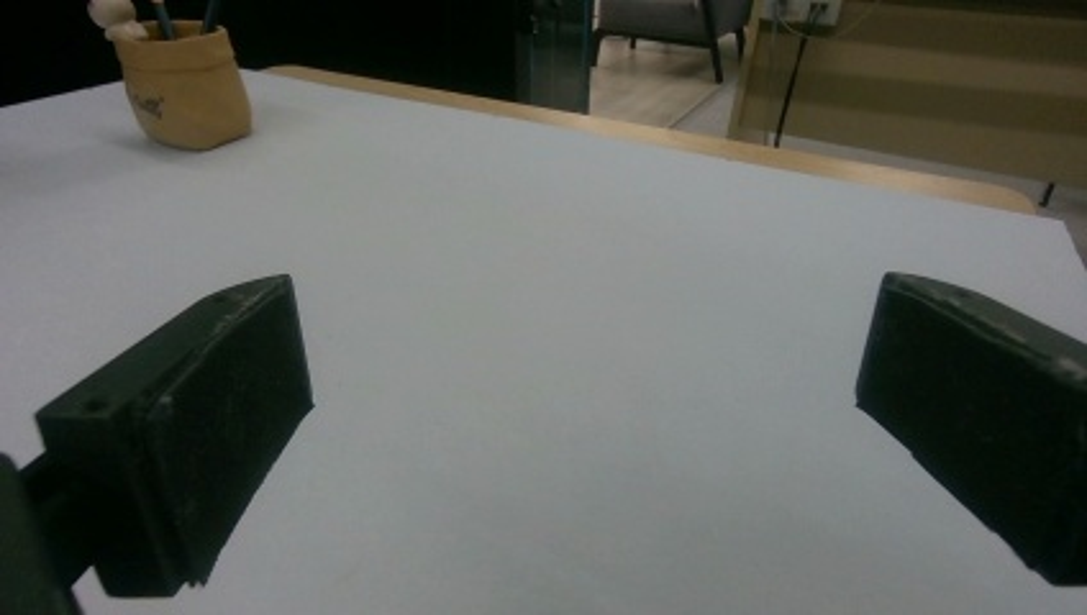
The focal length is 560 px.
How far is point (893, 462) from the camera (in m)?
0.19
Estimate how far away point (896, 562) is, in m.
0.16
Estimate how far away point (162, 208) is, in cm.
34.1
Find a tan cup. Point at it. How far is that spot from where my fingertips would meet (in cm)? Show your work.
Where the fingertips would meet: at (587, 339), depth ≈ 11.2 cm
Tan cup: at (183, 78), depth ≈ 38.7 cm
Forward = object depth - fingertip depth = 38.7 - 11.2 = 27.5 cm
Right of the fingertips ≈ -26.1 cm
Down from the fingertips ≈ -16.7 cm
Distance = √(forward² + right² + down²) = √(27.5² + (-26.1)² + (-16.7)²) = 41.4 cm
